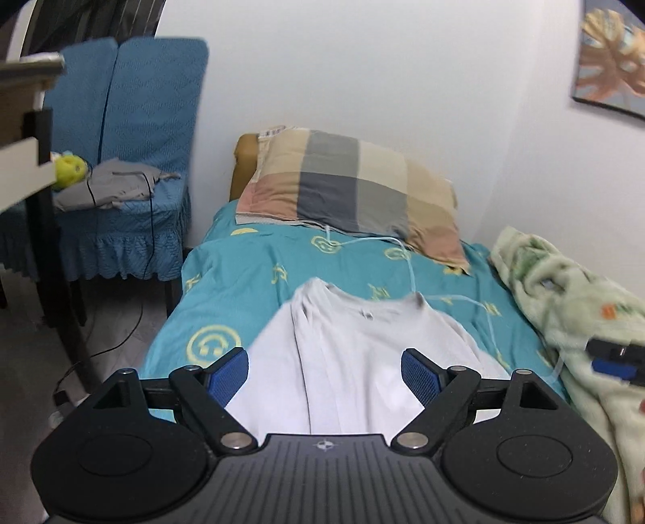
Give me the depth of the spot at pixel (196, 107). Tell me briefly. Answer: The depth of the spot at pixel (196, 107) is 34.3 inches.
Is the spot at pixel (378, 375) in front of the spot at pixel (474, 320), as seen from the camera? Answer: yes
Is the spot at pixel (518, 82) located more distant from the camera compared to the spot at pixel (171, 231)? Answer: yes
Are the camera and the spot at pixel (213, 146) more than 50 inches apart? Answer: no
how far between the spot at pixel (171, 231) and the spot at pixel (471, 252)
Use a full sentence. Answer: The real-world distance between the spot at pixel (171, 231) and the spot at pixel (471, 252) is approximately 37.4 inches.
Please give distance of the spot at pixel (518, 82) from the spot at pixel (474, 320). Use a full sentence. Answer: The distance from the spot at pixel (518, 82) to the spot at pixel (474, 320) is 47.2 inches.
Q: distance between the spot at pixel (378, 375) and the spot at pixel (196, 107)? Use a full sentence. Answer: The distance separating the spot at pixel (378, 375) and the spot at pixel (196, 107) is roughly 40.7 inches.
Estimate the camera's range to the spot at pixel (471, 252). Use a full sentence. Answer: From the look of it, the spot at pixel (471, 252) is 37.7 inches from the camera.
